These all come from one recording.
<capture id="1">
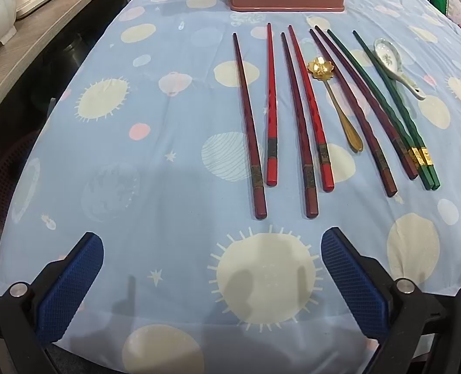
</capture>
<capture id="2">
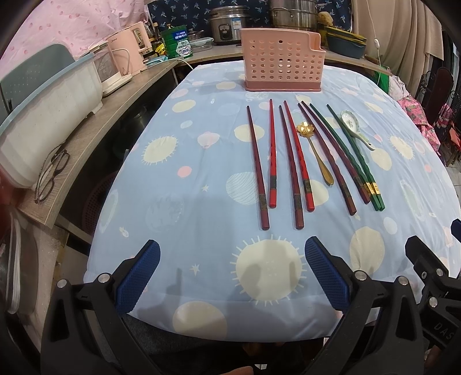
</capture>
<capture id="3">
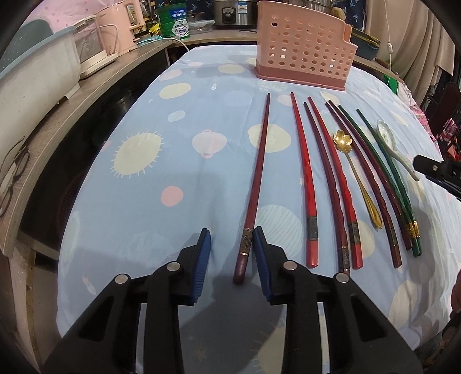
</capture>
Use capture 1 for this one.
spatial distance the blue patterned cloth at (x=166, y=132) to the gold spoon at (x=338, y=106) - 15.6cm
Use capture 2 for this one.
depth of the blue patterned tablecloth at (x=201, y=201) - 19.9cm
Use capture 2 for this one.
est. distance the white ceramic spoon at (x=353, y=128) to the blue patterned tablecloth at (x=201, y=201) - 27.8cm
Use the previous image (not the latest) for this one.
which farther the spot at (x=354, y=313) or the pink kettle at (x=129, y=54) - The pink kettle at (x=129, y=54)
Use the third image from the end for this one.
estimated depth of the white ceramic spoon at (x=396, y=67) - 24.4cm
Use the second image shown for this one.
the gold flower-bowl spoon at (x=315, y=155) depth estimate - 22.0cm
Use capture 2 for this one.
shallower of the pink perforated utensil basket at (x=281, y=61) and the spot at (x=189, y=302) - The spot at (x=189, y=302)
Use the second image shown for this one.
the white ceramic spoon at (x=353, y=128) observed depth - 24.4cm
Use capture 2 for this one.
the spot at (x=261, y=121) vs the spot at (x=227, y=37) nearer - The spot at (x=261, y=121)
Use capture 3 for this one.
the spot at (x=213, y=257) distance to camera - 11.5cm
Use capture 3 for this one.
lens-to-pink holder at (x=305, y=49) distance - 20.1cm
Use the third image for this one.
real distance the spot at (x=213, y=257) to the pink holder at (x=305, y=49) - 31.3cm
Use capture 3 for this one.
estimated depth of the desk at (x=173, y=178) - 15.2cm
